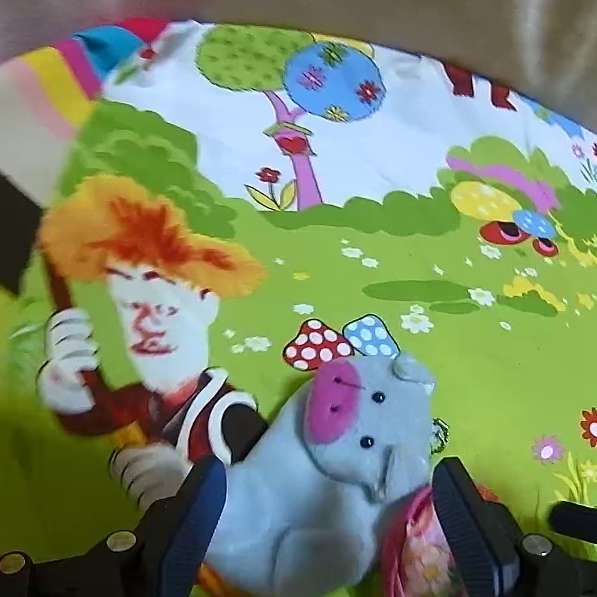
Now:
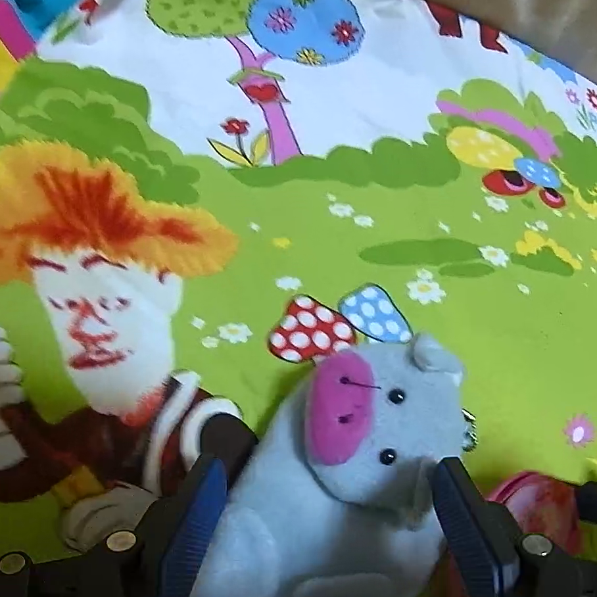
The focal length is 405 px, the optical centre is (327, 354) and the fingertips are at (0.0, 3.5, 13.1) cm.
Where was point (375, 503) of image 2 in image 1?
[354, 478]
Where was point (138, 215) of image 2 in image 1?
[186, 244]
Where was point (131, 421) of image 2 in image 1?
[172, 399]
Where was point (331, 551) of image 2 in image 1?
[315, 509]
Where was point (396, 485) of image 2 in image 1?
[372, 465]
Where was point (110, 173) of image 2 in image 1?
[165, 207]
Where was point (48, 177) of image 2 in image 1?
[118, 206]
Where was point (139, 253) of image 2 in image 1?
[186, 274]
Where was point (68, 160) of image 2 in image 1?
[132, 193]
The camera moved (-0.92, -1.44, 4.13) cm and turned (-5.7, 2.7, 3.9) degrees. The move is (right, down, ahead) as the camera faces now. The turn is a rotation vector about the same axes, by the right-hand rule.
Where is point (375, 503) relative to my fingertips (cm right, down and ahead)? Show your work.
Match in image 1: (354, 478)
Lens distortion: small
Without the rotation = (354, 478) rotated by (5.7, -2.7, -3.9) degrees = (341, 433)
Disparity in y = 433 − 503 = -70 px
Pixels from centre = 433 − 354 = 79 px
Depth = (focal length × move down − pixels from centre × move ahead) / disparity = (405 × (-1.44) − 79 × 4.13) / (-70) = (-583.2 − 326.27) / (-70) = -909.47 / (-70) = 13.0 cm
Right of the camera ≈ 1.6 cm
Down from the camera ≈ 5.0 cm
Offset = (right, down, depth) − fingertips = (1.6, 5.0, 13.0) − (0.0, 3.5, 13.1) = (1.6, 1.5, -0.1) cm
Between the fingers? maybe
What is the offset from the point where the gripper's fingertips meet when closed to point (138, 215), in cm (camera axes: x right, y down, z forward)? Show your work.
Match in image 1: (186, 244)
Lens distortion: too large to triangulate
Estimated depth ≈ 15.7 cm
Right of the camera ≈ -8.3 cm
Down from the camera ≈ -6.1 cm
Offset = (right, down, depth) − fingertips = (-8.3, -6.1, 15.7) − (0.0, 3.5, 13.1) = (-8.3, -9.6, 2.6) cm
Between the fingers? no
